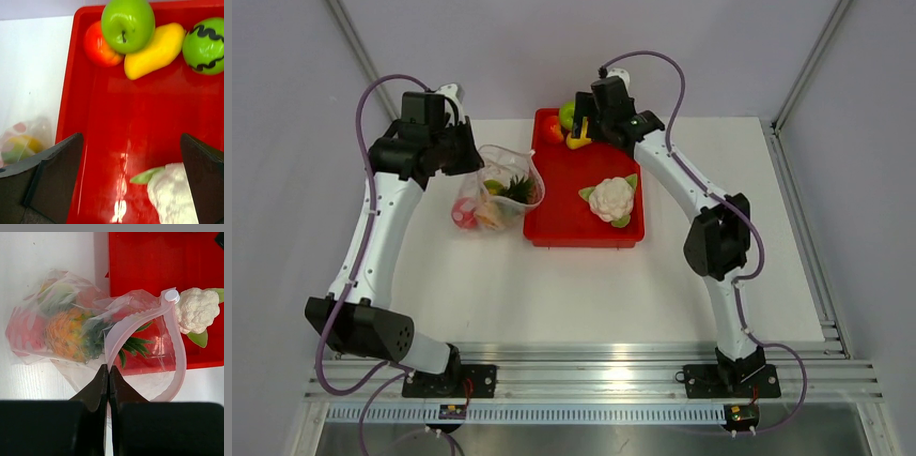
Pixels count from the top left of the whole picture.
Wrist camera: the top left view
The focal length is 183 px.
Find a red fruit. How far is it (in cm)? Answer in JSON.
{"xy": [98, 44], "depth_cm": 30.4}
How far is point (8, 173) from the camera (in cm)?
7.1
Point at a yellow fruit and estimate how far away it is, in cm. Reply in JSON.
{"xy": [154, 50], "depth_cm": 28.9}
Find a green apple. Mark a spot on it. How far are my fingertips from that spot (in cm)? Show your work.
Where the fingertips would meet: pixel (130, 137), depth ≈ 14.9 cm
Green apple: pixel (127, 23), depth ≈ 23.8 cm
Ahead = object depth - fingertip depth = 23.8 - 14.9 = 8.9 cm
Right of the fingertips ≈ -0.5 cm
Down from the fingertips ≈ -13.8 cm
Total distance = sqrt(ahead^2 + right^2 + down^2) = sqrt(8.9^2 + (-0.5)^2 + (-13.8)^2) = 16.4 cm
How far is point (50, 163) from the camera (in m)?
0.092
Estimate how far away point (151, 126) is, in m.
0.342
